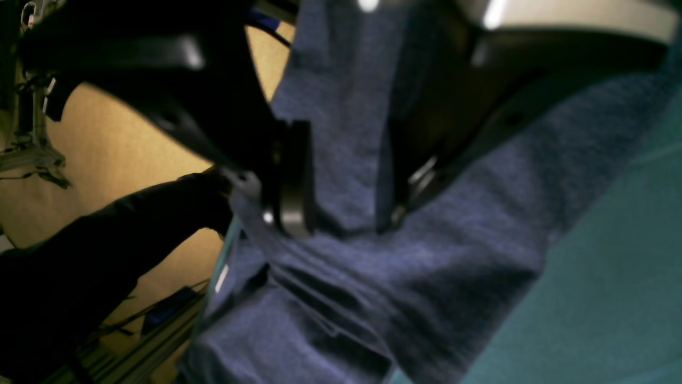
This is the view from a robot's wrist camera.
As far as I can tell, point [338, 84] is 6.2 in from the camera.
The distance between the camera and point [619, 97] comes out to 4.6 in.
The distance from the camera to point [640, 222] is 5.3 in.
The distance between the camera and point [233, 269] comes out to 8.8 in.
Point [559, 281] lies at roughly 6.1 in from the camera.
